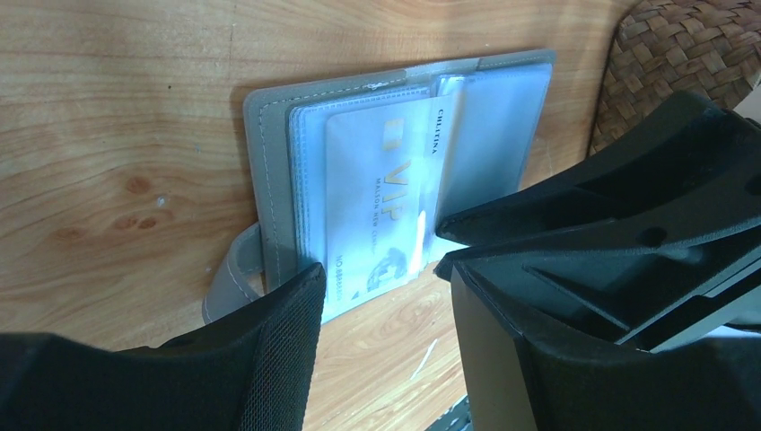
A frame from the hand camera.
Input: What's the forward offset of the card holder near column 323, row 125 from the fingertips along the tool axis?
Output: 0.016 m
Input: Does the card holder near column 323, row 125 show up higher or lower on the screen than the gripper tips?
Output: higher
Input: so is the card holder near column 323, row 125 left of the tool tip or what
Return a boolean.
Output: true
